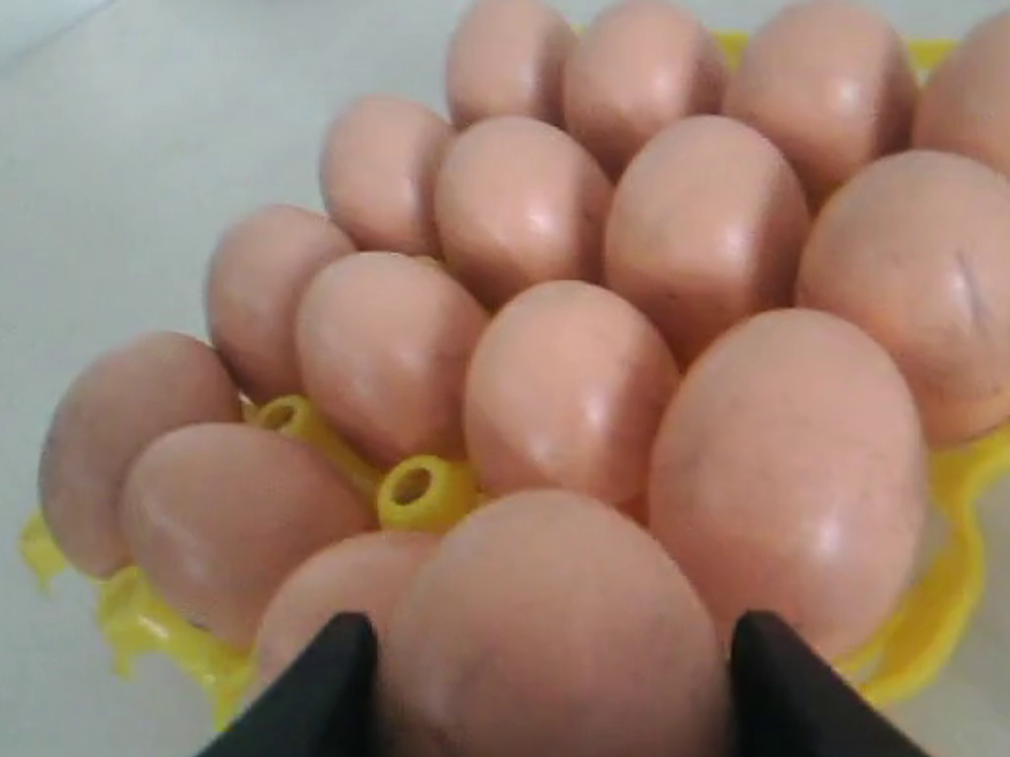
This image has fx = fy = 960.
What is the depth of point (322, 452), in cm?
20.5
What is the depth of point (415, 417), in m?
0.196
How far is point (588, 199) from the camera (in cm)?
21.7
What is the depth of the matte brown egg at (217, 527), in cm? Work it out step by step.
Real size ~ 3.8 cm
Edge pixels: (156, 586), (304, 445)
Size in pixels = sqrt((304 - 156)**2 + (586 - 445)**2) = 204 px
Distance from the camera = focal length * real size / size in pixels = 960 * 3.8 / 204 = 17.9 cm
